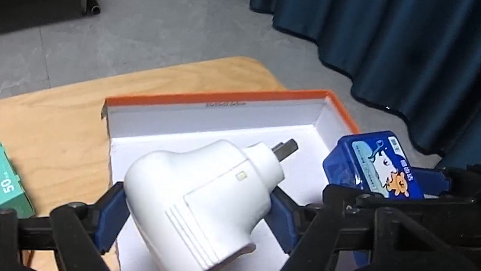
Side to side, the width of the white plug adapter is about 5.6cm.
